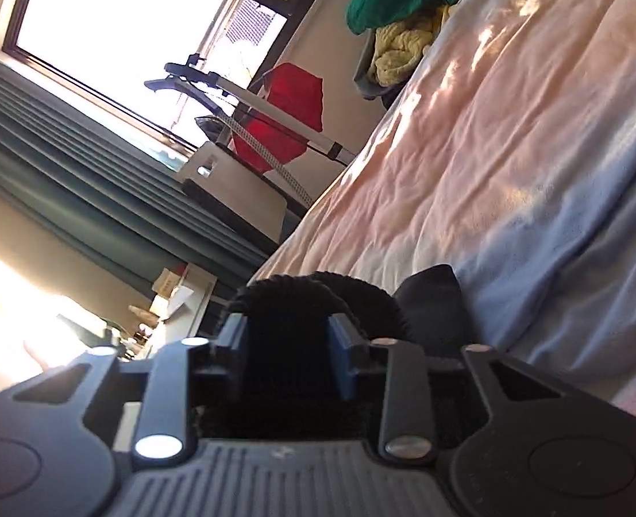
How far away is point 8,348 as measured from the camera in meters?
1.539

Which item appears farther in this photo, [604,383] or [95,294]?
[95,294]

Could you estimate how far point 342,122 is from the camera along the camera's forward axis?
5.666 ft

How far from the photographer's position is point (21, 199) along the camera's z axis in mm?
1979

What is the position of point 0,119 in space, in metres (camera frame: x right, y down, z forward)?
(-1.682, -0.709, 1.728)

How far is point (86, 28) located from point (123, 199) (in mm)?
928

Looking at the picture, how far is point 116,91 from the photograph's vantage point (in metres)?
1.913

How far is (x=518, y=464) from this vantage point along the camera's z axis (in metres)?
0.053

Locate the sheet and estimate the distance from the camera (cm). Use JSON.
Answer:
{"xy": [537, 125], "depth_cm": 30.6}

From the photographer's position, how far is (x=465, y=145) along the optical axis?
1.331 feet

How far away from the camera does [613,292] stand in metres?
0.183

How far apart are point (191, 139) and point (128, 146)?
35.9cm

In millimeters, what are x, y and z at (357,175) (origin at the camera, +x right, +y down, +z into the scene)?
(58, -119, 611)

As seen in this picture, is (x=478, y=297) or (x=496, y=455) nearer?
(x=496, y=455)

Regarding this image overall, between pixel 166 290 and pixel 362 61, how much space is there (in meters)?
1.353

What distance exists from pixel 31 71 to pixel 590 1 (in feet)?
7.775

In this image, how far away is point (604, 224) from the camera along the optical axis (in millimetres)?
204

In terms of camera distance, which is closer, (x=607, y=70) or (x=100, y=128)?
(x=607, y=70)
